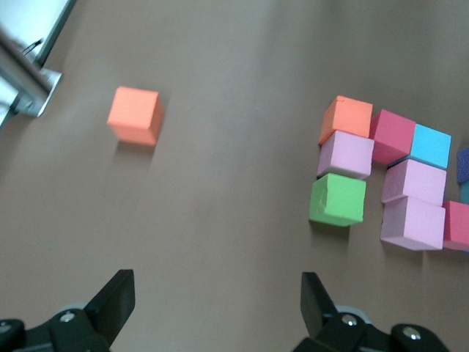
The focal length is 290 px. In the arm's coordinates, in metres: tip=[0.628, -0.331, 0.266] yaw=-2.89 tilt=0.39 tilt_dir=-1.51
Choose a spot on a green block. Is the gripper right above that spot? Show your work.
Green block: at (338, 196)
Going straight down, the gripper lands at: (217, 273)
Offset right in the picture: about 0.173 m
Offset up in the picture: about 0.104 m
Picture right, in the arm's axes = (cos(yaw), sin(yaw)) = (cos(-2.89), sin(-2.89)) = (-0.969, -0.249)
Picture up, in the arm's axes = (-sin(yaw), cos(yaw)) = (0.249, -0.969)
Move = offset right * picture right + offset up * picture up = 0.173 * (-0.969, -0.249) + 0.104 * (0.249, -0.969) = (-0.142, -0.144) m
Target = tip + move = (0.628, -0.331) + (-0.142, -0.144) = (0.486, -0.475) m
Length of the move = sqrt((-0.142)^2 + (-0.144)^2) = 0.202 m
Lined up (within 0.02 m)? 0.202 >= 0.02, so no
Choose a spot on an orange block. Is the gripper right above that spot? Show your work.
Orange block: at (135, 115)
Going straight down, the gripper lands at: (217, 273)
Offset right in the picture: about -0.118 m
Offset up in the picture: about 0.222 m
Picture right, in the arm's axes = (cos(yaw), sin(yaw)) = (cos(-2.89), sin(-2.89)) = (-0.969, -0.249)
Picture up, in the arm's axes = (-sin(yaw), cos(yaw)) = (0.249, -0.969)
Move = offset right * picture right + offset up * picture up = -0.118 * (-0.969, -0.249) + 0.222 * (0.249, -0.969) = (0.170, -0.186) m
Target = tip + move = (0.628, -0.331) + (0.170, -0.186) = (0.798, -0.517) m
Length of the move = sqrt(0.170^2 + (-0.186)^2) = 0.252 m
Lined up (within 0.02 m)? 0.252 >= 0.02, so no
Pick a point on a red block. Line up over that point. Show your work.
Red block: at (456, 220)
Going straight down, the gripper lands at: (217, 273)
Offset right in the picture: about 0.354 m
Offset up in the picture: about 0.067 m
Picture right, in the arm's axes = (cos(yaw), sin(yaw)) = (cos(-2.89), sin(-2.89)) = (-0.969, -0.249)
Picture up, in the arm's axes = (-sin(yaw), cos(yaw)) = (0.249, -0.969)
Move = offset right * picture right + offset up * picture up = 0.354 * (-0.969, -0.249) + 0.067 * (0.249, -0.969) = (-0.326, -0.153) m
Target = tip + move = (0.628, -0.331) + (-0.326, -0.153) = (0.302, -0.484) m
Length of the move = sqrt((-0.326)^2 + (-0.153)^2) = 0.360 m
Lined up before moving (within 0.02 m)? 0.360 >= 0.02, so no
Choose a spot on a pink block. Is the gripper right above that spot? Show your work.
Pink block: at (346, 153)
Going straight down, the gripper lands at: (217, 273)
Offset right in the picture: about 0.194 m
Offset up in the picture: about 0.169 m
Picture right, in the arm's axes = (cos(yaw), sin(yaw)) = (cos(-2.89), sin(-2.89)) = (-0.969, -0.249)
Picture up, in the arm's axes = (-sin(yaw), cos(yaw)) = (0.249, -0.969)
Move = offset right * picture right + offset up * picture up = 0.194 * (-0.969, -0.249) + 0.169 * (0.249, -0.969) = (-0.146, -0.212) m
Target = tip + move = (0.628, -0.331) + (-0.146, -0.212) = (0.482, -0.543) m
Length of the move = sqrt((-0.146)^2 + (-0.212)^2) = 0.257 m
Lined up (within 0.02 m)? 0.257 >= 0.02, so no
